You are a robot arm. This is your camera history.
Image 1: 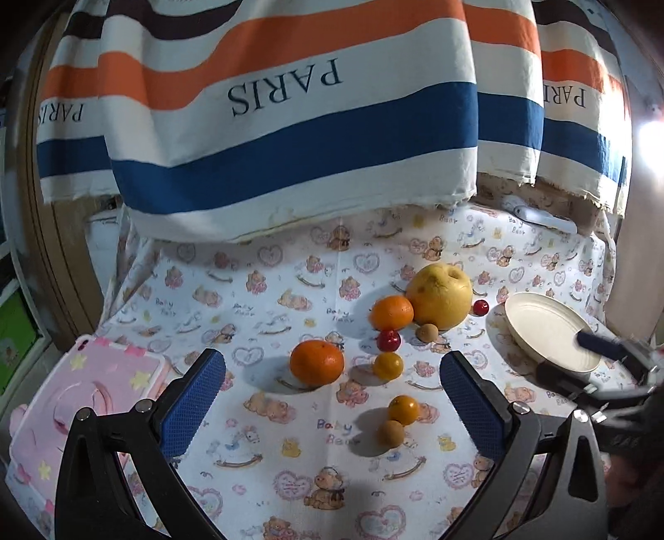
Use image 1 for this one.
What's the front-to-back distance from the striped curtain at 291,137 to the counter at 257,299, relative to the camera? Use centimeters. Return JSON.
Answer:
{"value_cm": 12}
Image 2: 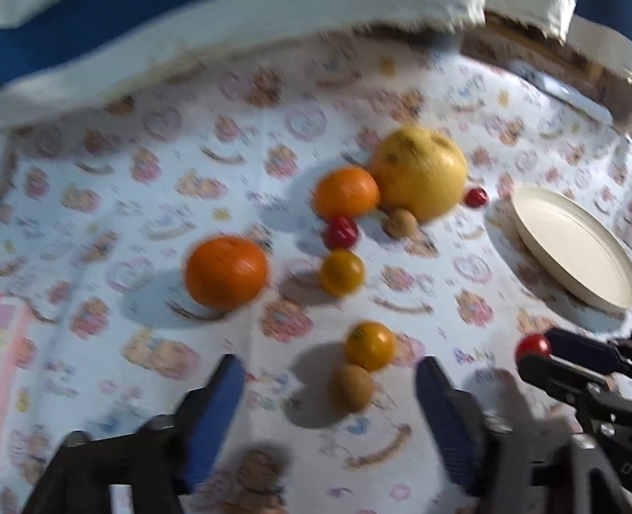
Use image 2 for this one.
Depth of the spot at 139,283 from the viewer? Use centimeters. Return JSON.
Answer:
{"value_cm": 19}
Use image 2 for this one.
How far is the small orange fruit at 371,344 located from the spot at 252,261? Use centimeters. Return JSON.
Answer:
{"value_cm": 8}
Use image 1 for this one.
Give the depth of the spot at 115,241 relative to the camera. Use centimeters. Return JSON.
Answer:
{"value_cm": 31}
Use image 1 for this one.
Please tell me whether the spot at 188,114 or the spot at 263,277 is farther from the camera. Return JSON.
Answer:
{"value": "spot at 263,277"}
